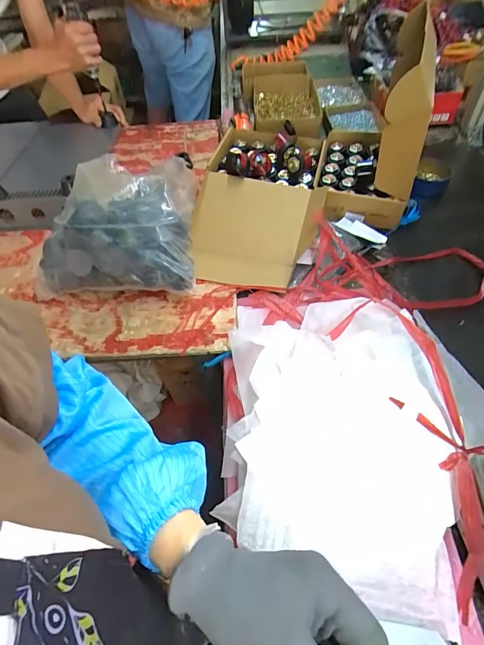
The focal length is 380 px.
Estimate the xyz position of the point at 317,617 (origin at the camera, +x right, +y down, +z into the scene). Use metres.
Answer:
(0.044, 0.171, 0.218)

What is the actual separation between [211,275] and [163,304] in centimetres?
13.0

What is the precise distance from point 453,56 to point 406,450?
44.00 inches

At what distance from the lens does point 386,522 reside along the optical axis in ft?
1.467

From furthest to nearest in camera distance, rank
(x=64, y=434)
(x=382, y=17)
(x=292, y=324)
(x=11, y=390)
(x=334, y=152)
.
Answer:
(x=382, y=17), (x=334, y=152), (x=292, y=324), (x=64, y=434), (x=11, y=390)

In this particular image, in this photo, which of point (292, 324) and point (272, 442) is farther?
point (292, 324)

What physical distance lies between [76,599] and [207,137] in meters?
1.136

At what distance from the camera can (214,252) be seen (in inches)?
32.49

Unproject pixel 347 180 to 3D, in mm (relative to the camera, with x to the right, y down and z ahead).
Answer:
(239, -319, 848)

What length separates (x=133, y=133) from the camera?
1.161 meters

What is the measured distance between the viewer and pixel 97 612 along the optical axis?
0.189m

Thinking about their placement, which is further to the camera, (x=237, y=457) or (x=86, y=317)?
(x=86, y=317)

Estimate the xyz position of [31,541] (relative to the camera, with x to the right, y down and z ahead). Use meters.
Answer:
(-0.097, 0.102, 0.175)

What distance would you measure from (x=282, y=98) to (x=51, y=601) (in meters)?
1.314

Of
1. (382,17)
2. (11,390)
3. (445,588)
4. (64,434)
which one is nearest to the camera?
(11,390)

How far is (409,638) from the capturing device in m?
0.362

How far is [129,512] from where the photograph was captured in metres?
0.268

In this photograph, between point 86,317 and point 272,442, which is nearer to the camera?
point 272,442

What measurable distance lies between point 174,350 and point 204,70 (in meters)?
1.374

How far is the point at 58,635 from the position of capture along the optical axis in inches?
6.50

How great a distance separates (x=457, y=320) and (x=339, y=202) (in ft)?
1.092

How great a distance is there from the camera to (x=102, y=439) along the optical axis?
0.305m

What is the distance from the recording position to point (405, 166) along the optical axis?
696 mm
